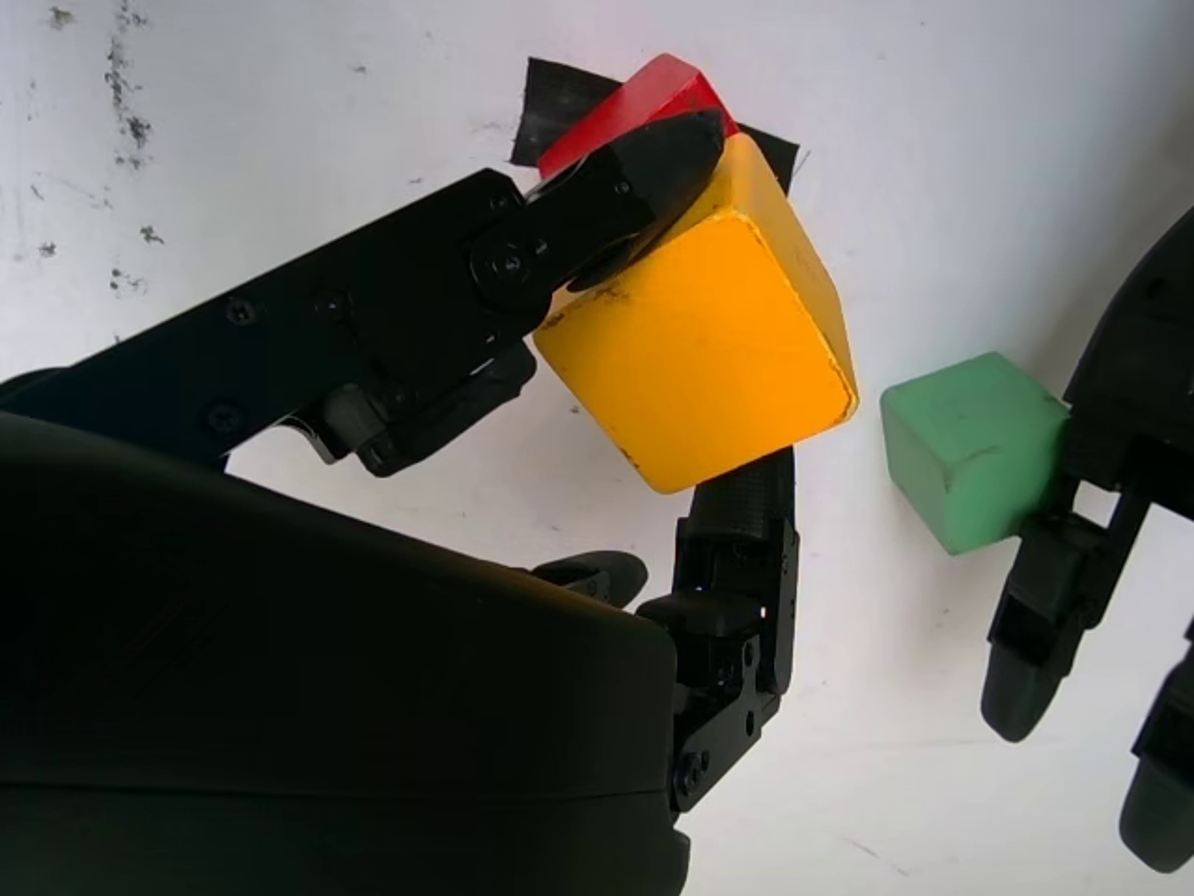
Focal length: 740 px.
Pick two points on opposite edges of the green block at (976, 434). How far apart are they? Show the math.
True span ≈ 6.4 cm
Edge pixels: (952, 367), (1012, 534)
Span in the image = sqrt((1012 - 952)^2 + (534 - 367)^2) = 177 px
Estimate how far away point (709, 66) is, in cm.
21.1
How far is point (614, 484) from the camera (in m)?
0.293
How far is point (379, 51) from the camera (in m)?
0.200
